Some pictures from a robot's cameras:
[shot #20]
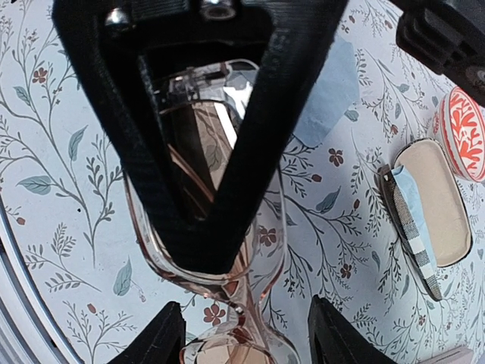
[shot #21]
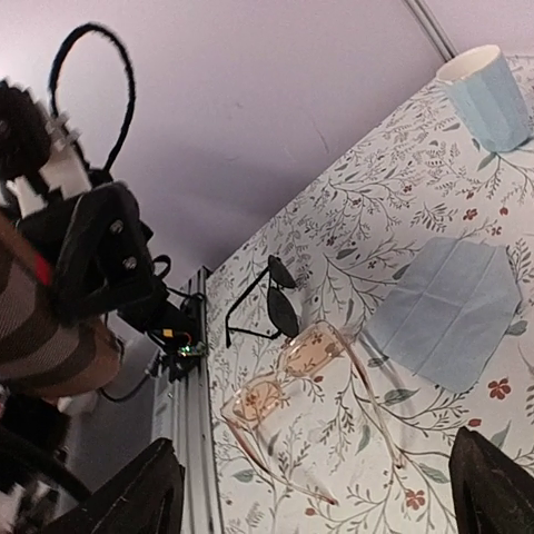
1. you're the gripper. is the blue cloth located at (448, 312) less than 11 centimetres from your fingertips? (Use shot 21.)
No.
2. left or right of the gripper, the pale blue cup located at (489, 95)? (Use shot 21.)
right
